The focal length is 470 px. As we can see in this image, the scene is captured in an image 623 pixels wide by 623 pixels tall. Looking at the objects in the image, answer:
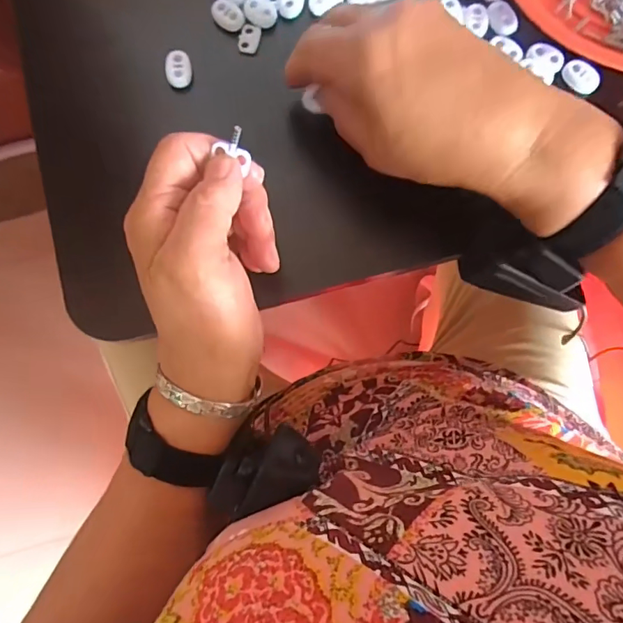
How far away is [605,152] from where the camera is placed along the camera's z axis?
21.1 cm

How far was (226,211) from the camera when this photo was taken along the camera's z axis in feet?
0.69

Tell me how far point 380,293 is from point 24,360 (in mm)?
888

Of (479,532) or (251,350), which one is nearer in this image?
(479,532)

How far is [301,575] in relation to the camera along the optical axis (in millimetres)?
172

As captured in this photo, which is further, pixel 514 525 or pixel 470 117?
pixel 470 117

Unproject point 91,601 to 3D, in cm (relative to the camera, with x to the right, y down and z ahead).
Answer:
(-11.9, 15.7, 25.1)

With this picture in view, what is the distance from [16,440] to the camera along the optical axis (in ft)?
3.89

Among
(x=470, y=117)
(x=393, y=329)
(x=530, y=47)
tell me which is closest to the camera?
(x=470, y=117)

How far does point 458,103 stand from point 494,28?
0.14 metres

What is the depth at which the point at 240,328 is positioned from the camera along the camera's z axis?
21.5cm

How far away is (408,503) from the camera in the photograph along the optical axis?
202mm

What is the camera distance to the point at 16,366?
116.5 cm

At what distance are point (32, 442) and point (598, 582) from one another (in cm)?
135.6

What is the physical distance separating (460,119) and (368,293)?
82.5 cm

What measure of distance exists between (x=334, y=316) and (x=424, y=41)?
0.82 metres

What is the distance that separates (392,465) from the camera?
24.6 cm

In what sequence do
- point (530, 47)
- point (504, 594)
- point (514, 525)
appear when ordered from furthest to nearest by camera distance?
point (530, 47), point (514, 525), point (504, 594)

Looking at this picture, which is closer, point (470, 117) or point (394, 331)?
point (470, 117)

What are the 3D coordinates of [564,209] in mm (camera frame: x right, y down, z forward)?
(117, -47, 220)

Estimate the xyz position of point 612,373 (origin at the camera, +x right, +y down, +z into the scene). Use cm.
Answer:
(37.4, 7.8, 58.6)

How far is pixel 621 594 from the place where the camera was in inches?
5.95

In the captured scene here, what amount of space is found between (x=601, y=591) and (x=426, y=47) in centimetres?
22.0
